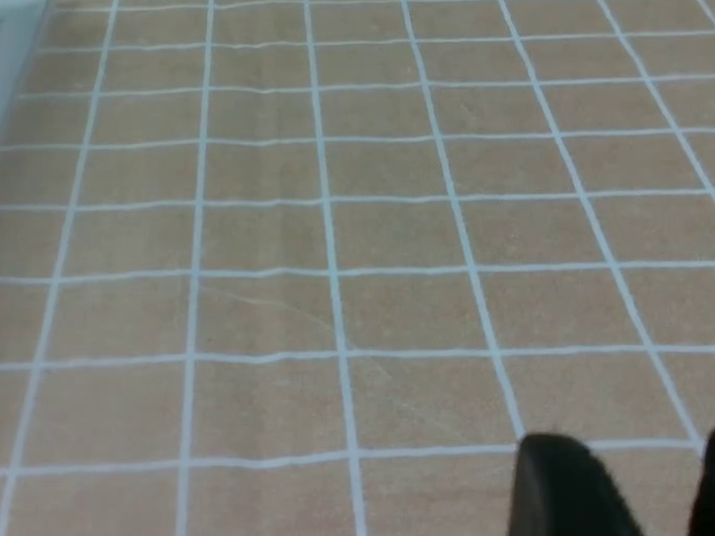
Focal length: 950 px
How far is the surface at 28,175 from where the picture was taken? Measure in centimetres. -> 37.9 centimetres
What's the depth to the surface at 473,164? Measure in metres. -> 0.397 metres
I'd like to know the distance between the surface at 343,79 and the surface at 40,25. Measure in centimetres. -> 15.8 centimetres
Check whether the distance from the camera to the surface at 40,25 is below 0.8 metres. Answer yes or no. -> yes
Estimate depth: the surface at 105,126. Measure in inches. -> 16.1 inches
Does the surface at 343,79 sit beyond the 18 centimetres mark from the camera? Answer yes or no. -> yes
